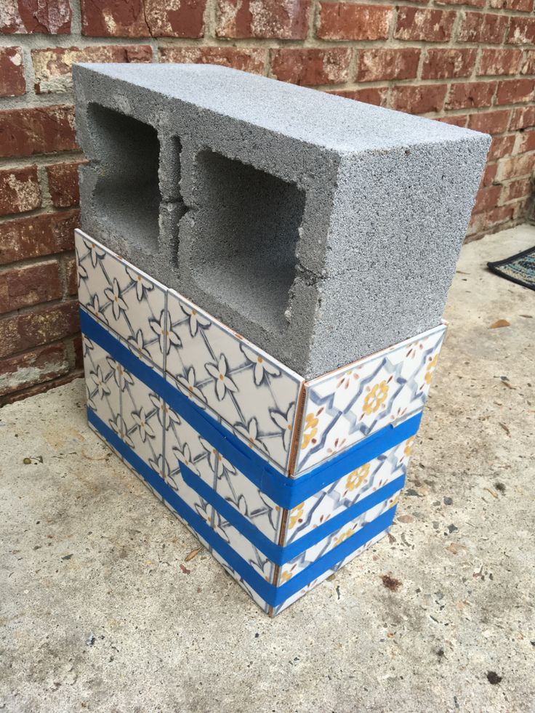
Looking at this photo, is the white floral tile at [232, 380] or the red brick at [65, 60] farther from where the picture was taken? The more distant is the red brick.
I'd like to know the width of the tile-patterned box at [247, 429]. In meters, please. I'd put it at 0.351 m.
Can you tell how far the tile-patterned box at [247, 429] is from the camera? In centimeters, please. 87.6 cm, roughly.
